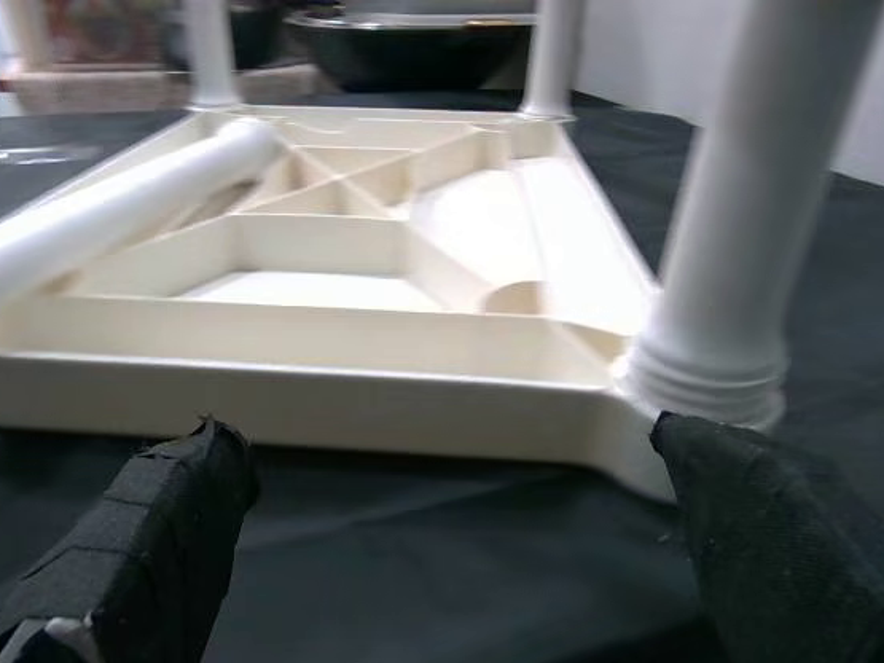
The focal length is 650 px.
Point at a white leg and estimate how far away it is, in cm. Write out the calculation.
Location: (556, 35)
Opposite edges: (529, 55), (575, 60)
Apparent span = √((575 - 529)² + (60 - 55)²) = 46 px
Physical span ≈ 4.1 cm
Distance from the camera = focal length × physical span / apparent span = 650 × 4.1 / 46 = 57.9 cm
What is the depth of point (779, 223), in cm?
17.0
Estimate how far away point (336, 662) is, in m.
0.17
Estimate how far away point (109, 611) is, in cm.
5.9
